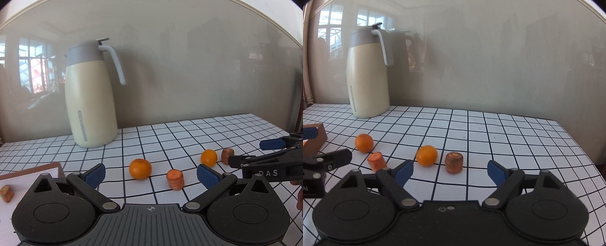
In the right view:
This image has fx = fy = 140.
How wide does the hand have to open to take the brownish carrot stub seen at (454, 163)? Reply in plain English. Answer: I'd estimate 1 inch.
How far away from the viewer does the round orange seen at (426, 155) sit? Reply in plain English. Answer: 8 inches, roughly.
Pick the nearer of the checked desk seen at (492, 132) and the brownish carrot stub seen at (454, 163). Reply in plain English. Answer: The brownish carrot stub, by the look of it.
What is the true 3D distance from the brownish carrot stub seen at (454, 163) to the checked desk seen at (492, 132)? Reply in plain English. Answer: Close to 6 inches.
